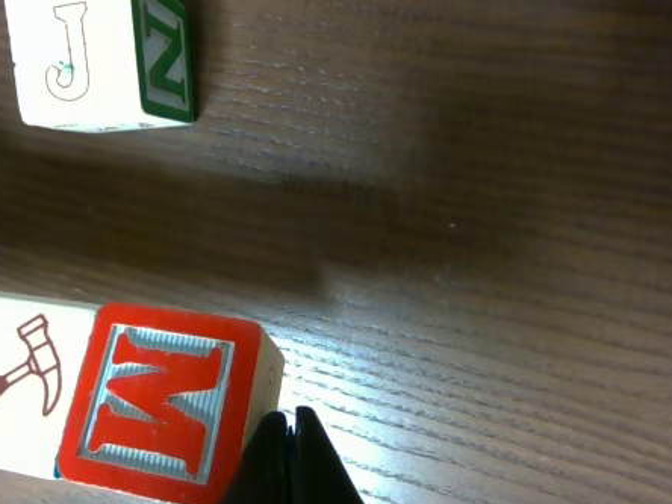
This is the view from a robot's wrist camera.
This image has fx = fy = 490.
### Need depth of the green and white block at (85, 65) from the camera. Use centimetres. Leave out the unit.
10.1

